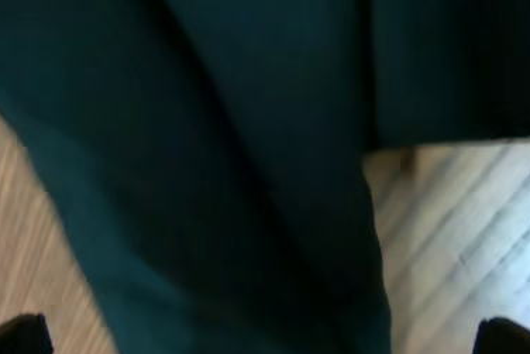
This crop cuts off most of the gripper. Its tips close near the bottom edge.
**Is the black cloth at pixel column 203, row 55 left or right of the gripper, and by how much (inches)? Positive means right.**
-0.7

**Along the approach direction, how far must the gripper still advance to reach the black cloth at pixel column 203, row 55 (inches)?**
2.4

